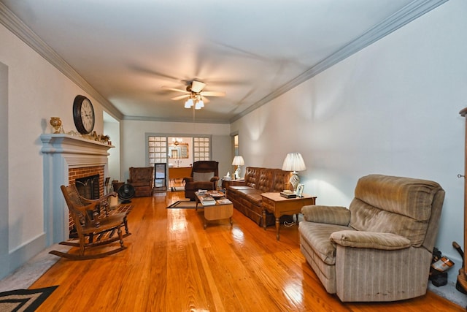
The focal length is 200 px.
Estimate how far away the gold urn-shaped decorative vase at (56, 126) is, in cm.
268.2
